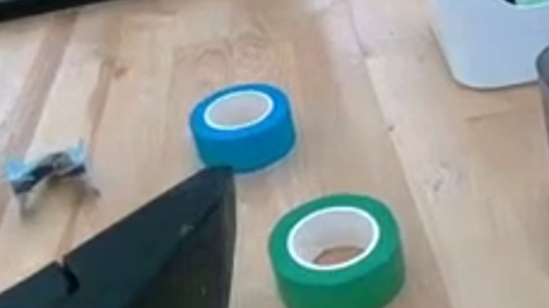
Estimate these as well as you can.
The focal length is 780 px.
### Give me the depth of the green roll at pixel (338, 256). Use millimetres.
356 mm, roughly.

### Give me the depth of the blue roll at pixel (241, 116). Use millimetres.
476 mm, roughly.

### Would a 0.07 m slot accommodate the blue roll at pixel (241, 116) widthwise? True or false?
true

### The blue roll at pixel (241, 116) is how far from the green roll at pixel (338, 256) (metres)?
roughly 0.144 m

